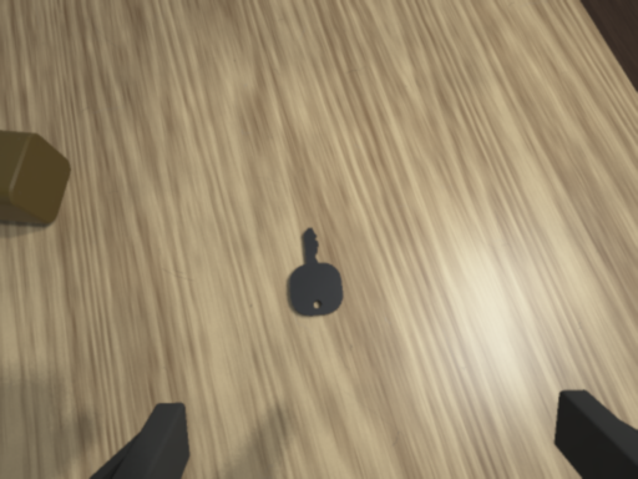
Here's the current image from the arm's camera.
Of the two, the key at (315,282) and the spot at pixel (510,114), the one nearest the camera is the key at (315,282).
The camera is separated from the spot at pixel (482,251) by 220 mm.
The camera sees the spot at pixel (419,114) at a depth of 245 mm.
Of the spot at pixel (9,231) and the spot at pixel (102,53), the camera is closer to the spot at pixel (9,231).
